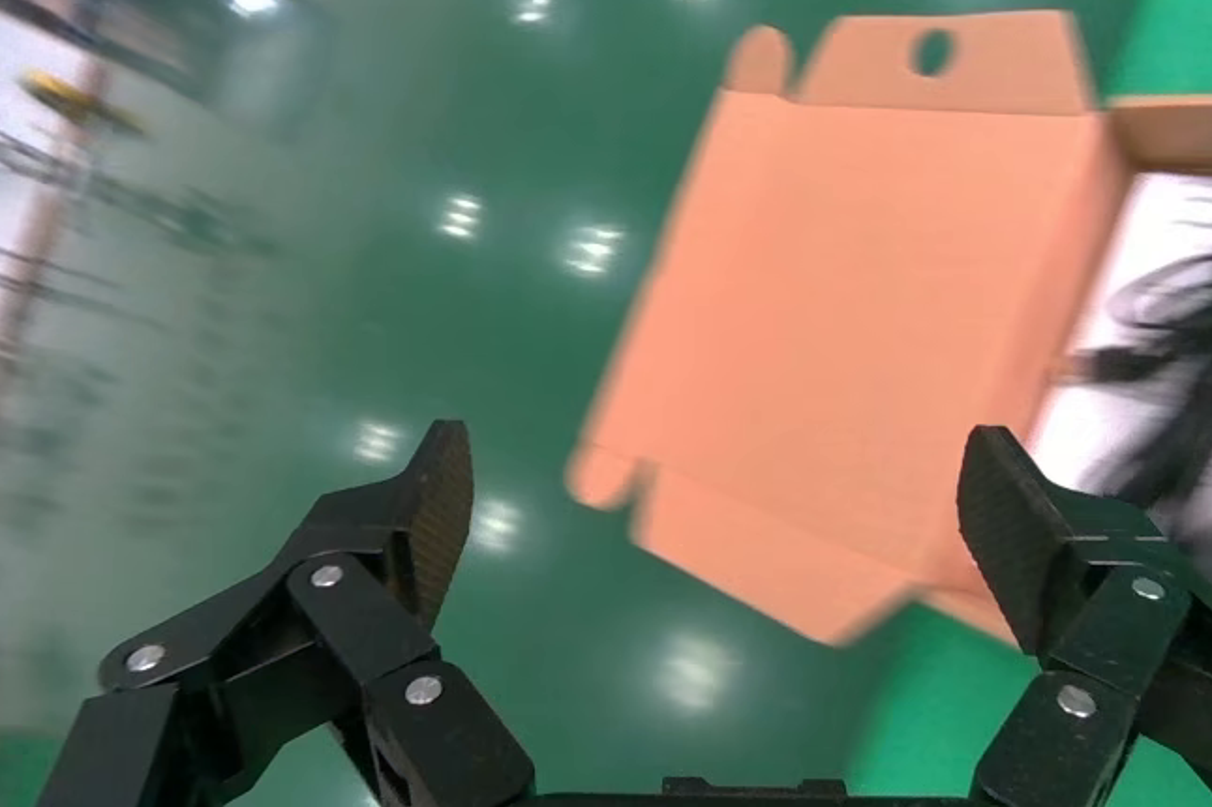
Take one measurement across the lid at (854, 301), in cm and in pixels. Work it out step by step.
True size ≈ 31.6 cm
Edges: (772, 615), (929, 18)
Size in the image = √((929 - 772)² + (615 - 18)²) = 617 px
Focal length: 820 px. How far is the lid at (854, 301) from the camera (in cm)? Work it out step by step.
Distance = focal length · true size / size in the image = 820 · 31.6 / 617 = 42.0 cm
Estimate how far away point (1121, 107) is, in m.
0.355
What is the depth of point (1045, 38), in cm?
37.5
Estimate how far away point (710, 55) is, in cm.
56.7
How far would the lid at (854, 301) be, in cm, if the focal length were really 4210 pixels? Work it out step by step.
Distance = focal length · true size / size in the image = 4210 · 31.6 / 617 = 215.6 cm
